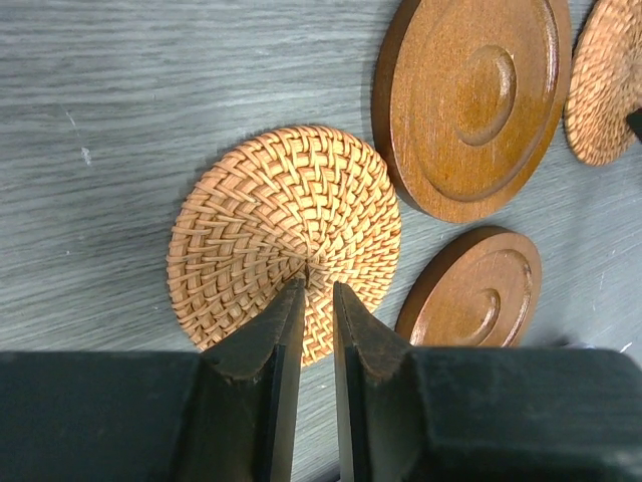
hmm, the wooden coaster located at 473,298... left of my hand or right?
A: right B: left
A
How far from the tips of my gripper is the round woven-rattan coaster located at 299,201?
A: 3.4 centimetres B: 6.5 centimetres
A
Tool tip moves 5.3 centimetres along its heading. Still short of the wooden coaster located at 473,298 afterwards?
A: Yes B: No
B
